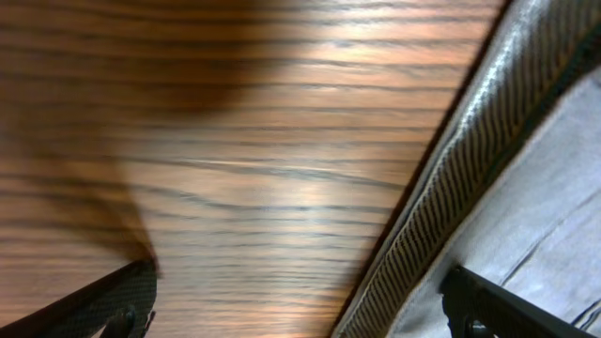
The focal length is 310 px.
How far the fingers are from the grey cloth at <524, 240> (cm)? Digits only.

7.8

